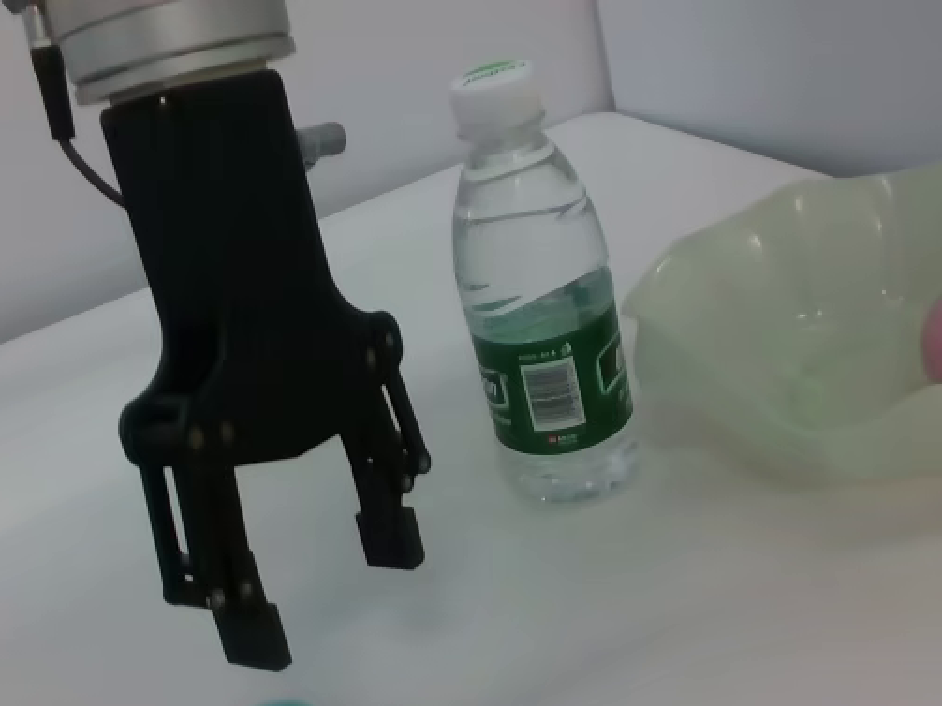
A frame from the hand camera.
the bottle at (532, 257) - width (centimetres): 5.6
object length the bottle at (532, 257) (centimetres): 17.7
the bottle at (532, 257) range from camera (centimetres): 42.5
